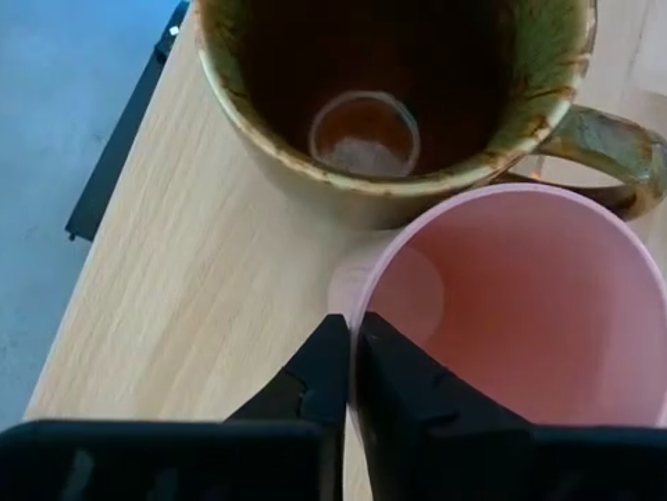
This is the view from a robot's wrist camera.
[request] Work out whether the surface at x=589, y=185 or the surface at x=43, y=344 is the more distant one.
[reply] The surface at x=43, y=344.
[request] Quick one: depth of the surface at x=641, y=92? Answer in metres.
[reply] The depth is 0.379 meters.
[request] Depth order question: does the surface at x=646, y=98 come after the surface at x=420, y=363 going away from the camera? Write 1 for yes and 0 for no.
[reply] 1
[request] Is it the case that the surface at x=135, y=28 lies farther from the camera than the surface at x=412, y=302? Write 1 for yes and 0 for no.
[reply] 1
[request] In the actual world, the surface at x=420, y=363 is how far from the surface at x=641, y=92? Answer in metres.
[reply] About 0.412 meters, straight-line.
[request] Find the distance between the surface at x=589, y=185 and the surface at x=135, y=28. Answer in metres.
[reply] My estimate is 1.322 meters.
